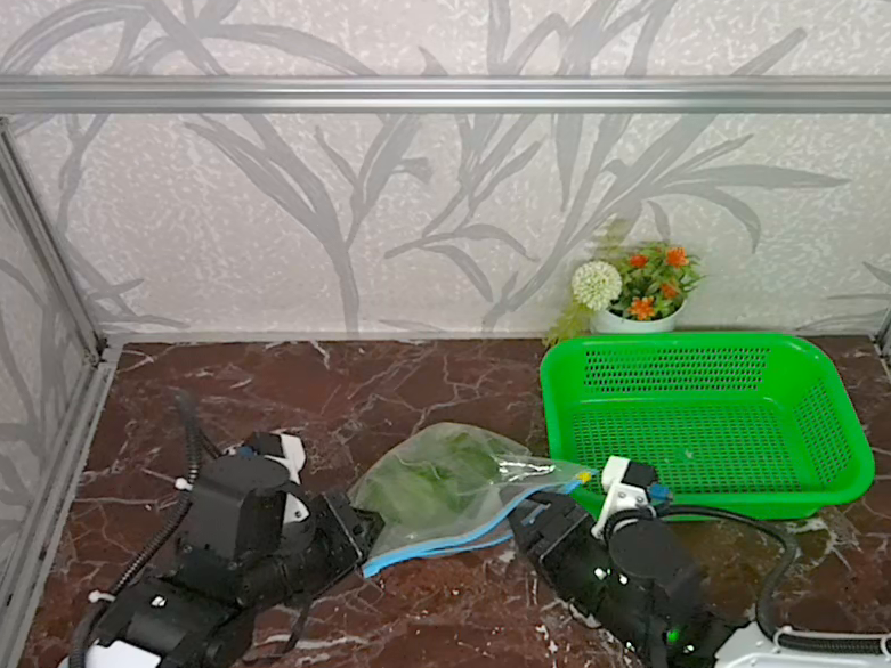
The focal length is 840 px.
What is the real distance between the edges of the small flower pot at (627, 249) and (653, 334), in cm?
11.8
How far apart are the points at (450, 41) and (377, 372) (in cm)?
45.1
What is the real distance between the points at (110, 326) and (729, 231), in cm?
90.1
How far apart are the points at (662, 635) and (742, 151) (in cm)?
65.8
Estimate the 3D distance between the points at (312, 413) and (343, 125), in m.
0.374
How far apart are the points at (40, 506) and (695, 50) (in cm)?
98.9
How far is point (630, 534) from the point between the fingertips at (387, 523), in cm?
23.2
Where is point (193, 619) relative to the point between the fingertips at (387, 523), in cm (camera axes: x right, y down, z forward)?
-10.9, 3.2, -23.3
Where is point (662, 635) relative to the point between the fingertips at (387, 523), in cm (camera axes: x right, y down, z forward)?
22.9, 7.4, -11.7
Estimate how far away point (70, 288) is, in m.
1.163
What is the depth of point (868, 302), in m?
1.231
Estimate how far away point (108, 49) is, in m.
0.938
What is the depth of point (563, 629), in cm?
94.5
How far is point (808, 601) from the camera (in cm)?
97.0
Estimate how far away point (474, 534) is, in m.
0.796
